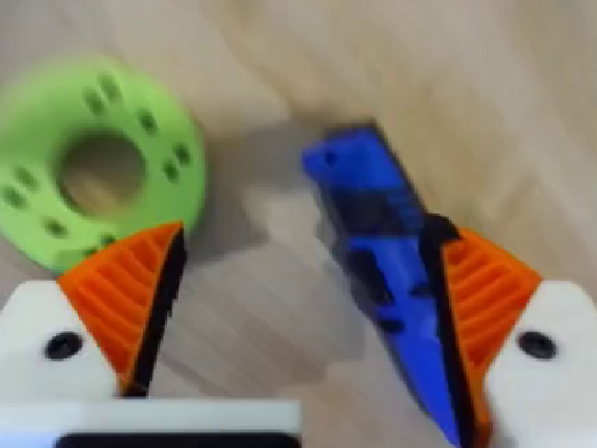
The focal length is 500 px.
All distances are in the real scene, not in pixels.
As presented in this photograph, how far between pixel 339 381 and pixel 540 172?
185mm

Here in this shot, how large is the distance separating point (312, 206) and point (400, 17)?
0.369 ft

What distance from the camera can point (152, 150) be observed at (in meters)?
0.21

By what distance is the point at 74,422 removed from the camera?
0.325 feet

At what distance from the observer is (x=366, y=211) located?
0.800 ft

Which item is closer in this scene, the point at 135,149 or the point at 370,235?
the point at 135,149

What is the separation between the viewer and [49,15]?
20.4 centimetres

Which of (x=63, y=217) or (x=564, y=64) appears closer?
(x=63, y=217)

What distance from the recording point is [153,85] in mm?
207

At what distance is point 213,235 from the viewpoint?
0.820 ft

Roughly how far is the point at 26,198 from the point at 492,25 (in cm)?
26.2

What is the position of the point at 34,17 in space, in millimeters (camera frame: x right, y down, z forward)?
(-108, -85, 202)

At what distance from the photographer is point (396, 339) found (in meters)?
0.27

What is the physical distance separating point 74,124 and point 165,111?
1.45 inches

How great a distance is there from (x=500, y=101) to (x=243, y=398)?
0.750 feet

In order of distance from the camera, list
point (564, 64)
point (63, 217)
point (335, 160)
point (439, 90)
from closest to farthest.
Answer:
point (63, 217) < point (335, 160) < point (439, 90) < point (564, 64)

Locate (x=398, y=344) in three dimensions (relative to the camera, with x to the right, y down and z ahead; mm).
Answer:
(53, 64, 268)

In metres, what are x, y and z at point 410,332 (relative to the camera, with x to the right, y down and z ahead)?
(0.058, 0.056, 0.261)

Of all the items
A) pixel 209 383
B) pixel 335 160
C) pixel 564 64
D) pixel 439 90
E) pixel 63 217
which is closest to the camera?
pixel 63 217

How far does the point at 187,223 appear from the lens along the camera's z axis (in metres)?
0.22

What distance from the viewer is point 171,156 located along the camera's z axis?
0.22 meters

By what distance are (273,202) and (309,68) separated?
0.07 meters

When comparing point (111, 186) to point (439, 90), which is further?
point (439, 90)
